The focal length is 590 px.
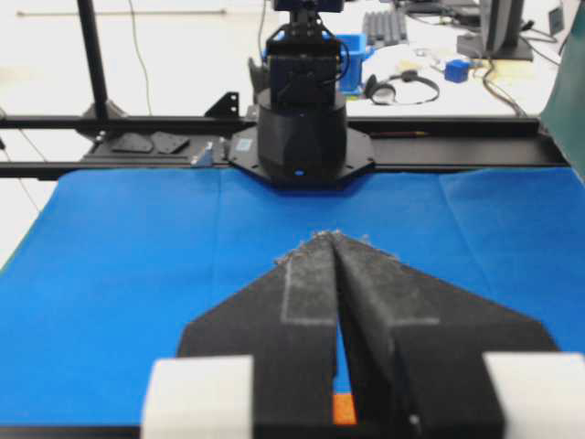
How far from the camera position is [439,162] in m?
0.734

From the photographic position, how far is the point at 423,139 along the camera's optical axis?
792mm

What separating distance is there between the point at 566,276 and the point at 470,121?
332 mm

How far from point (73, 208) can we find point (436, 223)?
0.386m

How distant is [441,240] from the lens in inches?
23.23

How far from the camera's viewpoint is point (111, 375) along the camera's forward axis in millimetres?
448

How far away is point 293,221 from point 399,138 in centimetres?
25.8

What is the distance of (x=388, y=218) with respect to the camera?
623mm

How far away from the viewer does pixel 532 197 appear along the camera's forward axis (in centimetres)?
65.4

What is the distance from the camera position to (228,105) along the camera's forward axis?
2.740 ft

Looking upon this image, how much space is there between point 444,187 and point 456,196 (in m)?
0.024

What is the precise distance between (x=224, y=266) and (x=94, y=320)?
0.401ft

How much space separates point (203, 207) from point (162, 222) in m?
0.051

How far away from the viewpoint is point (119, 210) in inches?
25.20

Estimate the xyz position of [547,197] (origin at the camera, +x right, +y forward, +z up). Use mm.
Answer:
(286, 655, 34)

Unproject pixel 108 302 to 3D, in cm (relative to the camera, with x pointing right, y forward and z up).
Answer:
(-15.7, 51.7, -6.5)

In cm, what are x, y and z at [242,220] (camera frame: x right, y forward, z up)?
(-4.7, 61.0, 0.7)

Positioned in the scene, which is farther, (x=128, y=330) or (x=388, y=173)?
(x=388, y=173)

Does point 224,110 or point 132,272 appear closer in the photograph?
point 132,272

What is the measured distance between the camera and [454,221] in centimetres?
61.7

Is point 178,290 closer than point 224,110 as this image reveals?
Yes
